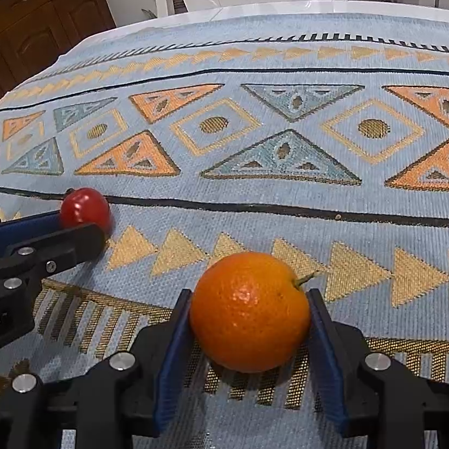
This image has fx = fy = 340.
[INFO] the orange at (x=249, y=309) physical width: 0.037 m
